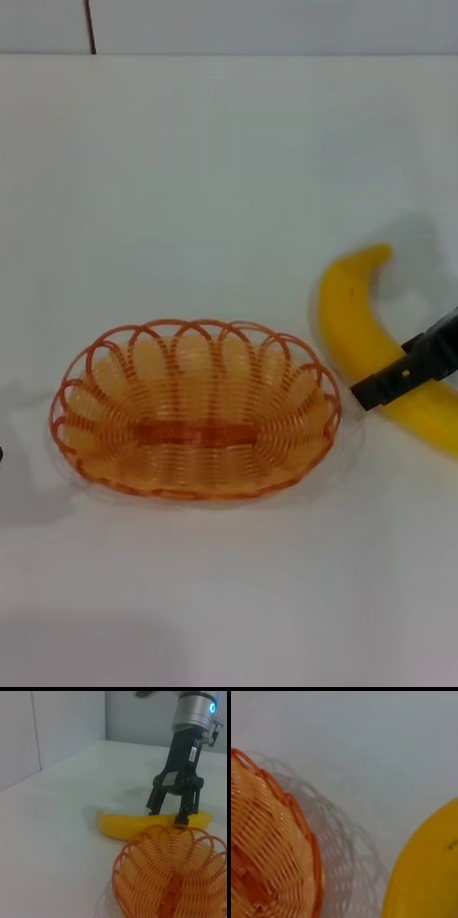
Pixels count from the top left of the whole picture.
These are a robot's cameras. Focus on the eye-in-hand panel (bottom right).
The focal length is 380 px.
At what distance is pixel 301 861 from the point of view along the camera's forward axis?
0.226 metres

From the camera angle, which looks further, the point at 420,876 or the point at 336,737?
the point at 336,737

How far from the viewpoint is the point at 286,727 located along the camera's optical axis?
0.967ft

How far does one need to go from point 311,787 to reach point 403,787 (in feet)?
0.212

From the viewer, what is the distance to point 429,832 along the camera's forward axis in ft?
0.613

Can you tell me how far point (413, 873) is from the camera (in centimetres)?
18.1

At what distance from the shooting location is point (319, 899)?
209 millimetres

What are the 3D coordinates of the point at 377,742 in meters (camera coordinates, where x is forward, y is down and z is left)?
(0.261, -0.042, -0.022)

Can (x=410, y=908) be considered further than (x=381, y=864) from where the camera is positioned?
No

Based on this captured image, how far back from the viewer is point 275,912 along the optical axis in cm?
23.0

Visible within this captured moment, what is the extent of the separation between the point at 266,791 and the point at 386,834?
0.079 metres

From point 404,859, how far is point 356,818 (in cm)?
6.4

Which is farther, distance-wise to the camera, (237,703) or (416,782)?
(237,703)

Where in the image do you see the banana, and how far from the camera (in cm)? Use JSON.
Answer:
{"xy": [440, 873], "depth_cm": 18.0}

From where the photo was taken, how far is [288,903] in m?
0.228

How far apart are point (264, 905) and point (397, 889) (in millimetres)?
95

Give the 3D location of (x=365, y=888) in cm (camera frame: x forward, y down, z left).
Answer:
(22.5, 4.9, -1.2)

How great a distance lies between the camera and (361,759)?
260mm
